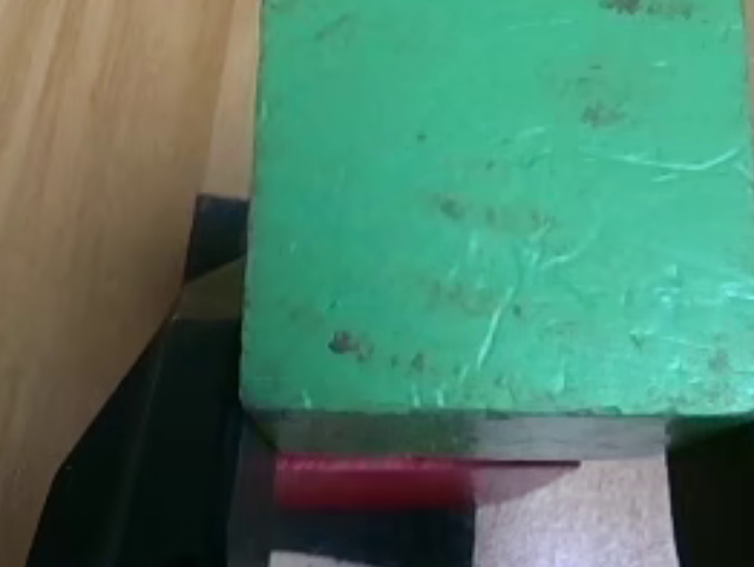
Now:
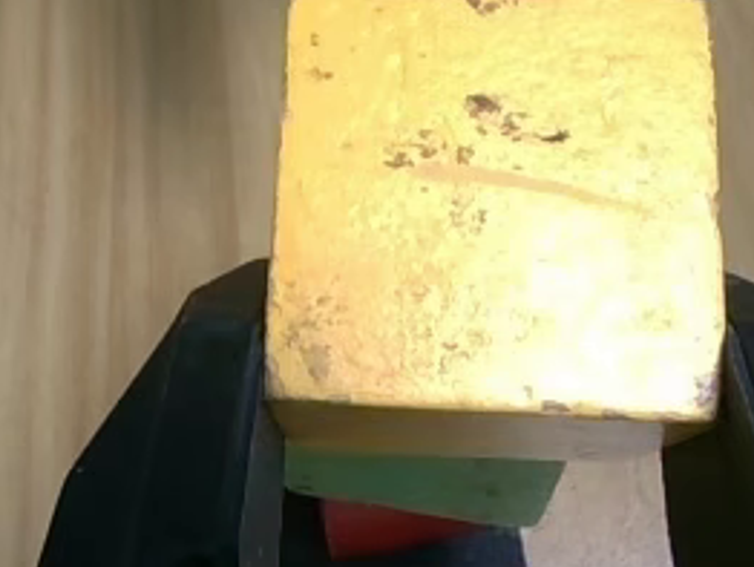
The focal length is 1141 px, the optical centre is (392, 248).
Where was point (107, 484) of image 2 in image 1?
on the gripper
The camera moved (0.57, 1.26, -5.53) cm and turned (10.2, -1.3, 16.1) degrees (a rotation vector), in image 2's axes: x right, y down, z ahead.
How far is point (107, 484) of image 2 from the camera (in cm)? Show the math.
In image 1: it moves with the camera, so can't triangulate
Depth by eye ≈ 8.8 cm
